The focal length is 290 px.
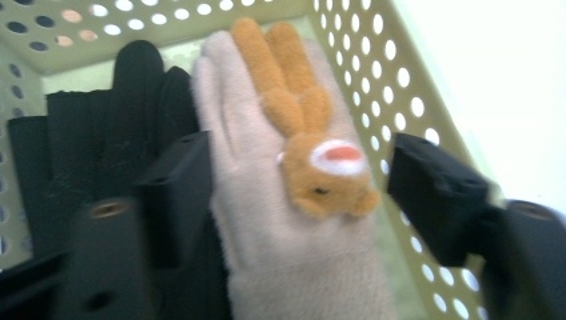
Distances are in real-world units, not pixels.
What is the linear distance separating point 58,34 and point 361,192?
19.9 centimetres

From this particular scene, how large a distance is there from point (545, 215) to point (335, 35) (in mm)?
147

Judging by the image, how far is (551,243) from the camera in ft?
0.198

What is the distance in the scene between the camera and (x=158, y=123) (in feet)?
0.503

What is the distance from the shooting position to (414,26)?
0.731 ft

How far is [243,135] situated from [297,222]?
1.83 inches

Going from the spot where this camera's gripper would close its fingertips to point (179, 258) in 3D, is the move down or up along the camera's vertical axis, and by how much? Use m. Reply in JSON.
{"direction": "down", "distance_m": 0.020}

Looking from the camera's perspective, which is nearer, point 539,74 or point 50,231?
point 50,231

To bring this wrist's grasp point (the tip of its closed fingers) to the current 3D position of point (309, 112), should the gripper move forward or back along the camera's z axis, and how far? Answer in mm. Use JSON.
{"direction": "forward", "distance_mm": 26}

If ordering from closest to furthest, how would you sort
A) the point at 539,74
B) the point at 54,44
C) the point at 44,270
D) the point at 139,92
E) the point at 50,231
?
the point at 44,270 → the point at 50,231 → the point at 139,92 → the point at 54,44 → the point at 539,74

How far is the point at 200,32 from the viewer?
0.662 feet

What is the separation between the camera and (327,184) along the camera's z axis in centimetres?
10.9

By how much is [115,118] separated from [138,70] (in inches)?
1.36

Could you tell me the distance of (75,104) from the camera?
0.496 ft

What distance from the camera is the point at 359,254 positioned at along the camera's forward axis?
0.112 m

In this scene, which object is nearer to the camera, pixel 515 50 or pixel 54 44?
pixel 54 44

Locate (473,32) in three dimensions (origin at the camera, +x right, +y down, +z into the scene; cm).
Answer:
(15.1, -10.0, 22.6)

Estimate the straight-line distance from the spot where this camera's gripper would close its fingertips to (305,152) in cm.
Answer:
1.2

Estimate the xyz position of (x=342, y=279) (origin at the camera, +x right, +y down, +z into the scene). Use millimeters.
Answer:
(22, 44, 106)

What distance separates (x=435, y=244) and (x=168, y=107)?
14.0cm

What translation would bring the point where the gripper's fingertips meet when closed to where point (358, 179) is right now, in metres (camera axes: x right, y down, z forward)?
(0.018, 0.001, -0.004)

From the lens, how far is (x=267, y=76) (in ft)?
0.479

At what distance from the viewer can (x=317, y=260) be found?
0.107m

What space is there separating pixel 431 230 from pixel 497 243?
1.5 centimetres

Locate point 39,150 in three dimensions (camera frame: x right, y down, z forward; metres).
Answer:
(-0.123, -0.005, 0.145)

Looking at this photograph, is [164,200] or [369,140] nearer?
[164,200]

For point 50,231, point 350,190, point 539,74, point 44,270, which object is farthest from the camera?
point 539,74
